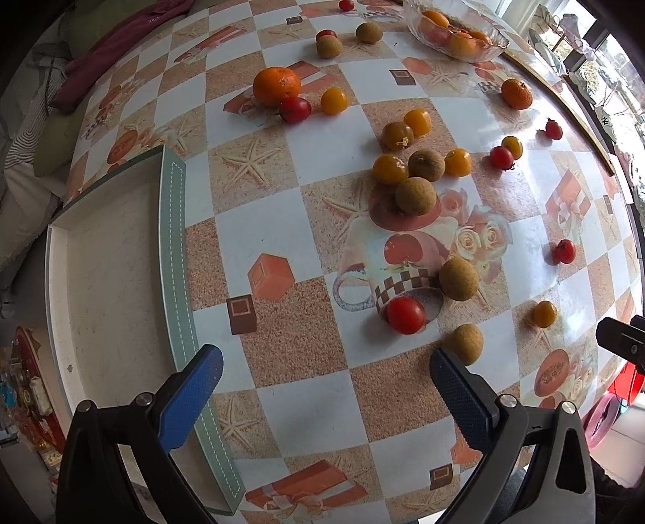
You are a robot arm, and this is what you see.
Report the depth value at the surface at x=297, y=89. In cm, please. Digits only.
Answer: 15.4
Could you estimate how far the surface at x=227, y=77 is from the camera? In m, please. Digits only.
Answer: 0.179
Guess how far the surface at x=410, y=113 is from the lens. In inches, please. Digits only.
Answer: 5.8
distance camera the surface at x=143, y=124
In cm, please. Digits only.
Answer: 18.1
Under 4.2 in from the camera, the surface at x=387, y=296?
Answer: No
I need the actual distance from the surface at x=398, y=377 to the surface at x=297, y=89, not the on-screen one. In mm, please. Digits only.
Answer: 224
